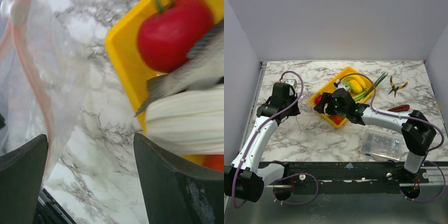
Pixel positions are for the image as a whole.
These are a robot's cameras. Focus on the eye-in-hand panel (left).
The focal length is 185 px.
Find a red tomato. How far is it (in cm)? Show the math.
Location: (173, 33)
Endpoints: (161, 12), (188, 52)
Size in the image = √((188 - 161)² + (52 - 12)²) = 48 px
Physical size ≈ 4.7 cm
Depth = focal length × physical size / size in the image = 185 × 4.7 / 48 = 18.1 cm
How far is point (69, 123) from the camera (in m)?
0.368
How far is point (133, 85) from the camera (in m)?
0.213
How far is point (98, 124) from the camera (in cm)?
32.1
